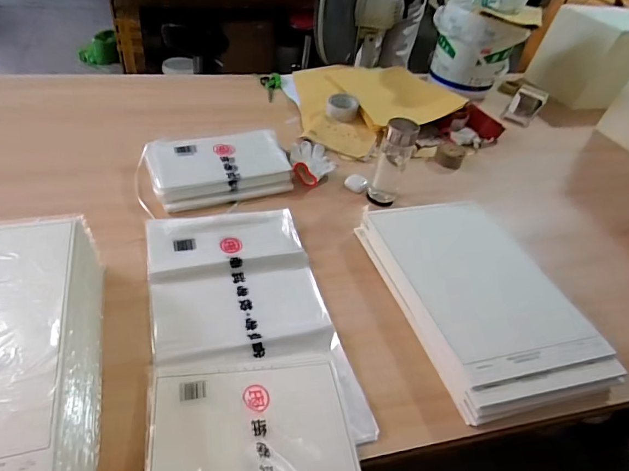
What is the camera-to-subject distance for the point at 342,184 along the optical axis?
95.6 cm

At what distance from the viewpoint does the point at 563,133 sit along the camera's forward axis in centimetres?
131.2

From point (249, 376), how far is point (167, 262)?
264 millimetres

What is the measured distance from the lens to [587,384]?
2.156 ft

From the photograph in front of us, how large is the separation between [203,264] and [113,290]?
157 mm

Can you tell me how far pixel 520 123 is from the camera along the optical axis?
1317 mm

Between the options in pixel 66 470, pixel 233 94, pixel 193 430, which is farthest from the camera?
pixel 233 94

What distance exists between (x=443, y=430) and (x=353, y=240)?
0.371m

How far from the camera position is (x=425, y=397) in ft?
2.027

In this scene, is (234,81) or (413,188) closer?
(413,188)

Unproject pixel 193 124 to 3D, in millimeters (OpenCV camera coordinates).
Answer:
(-343, -313, 1123)

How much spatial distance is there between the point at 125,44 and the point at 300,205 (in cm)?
217.4

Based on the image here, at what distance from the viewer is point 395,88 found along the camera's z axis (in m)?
1.248

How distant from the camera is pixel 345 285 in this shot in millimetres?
748

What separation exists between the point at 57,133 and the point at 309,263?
2.486 ft

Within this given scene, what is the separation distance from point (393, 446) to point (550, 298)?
1.212 feet

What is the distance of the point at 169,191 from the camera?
2.686 feet

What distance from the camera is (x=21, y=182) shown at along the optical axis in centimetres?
95.8

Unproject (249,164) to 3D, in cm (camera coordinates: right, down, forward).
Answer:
(-14.5, -15.8, 89.9)

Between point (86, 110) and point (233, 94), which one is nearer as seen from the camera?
point (86, 110)

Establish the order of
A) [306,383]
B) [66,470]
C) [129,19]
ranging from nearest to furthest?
[66,470], [306,383], [129,19]

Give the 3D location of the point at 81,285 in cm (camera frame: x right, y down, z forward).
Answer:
(-33.3, 7.1, 55.4)

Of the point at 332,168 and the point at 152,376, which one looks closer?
the point at 152,376
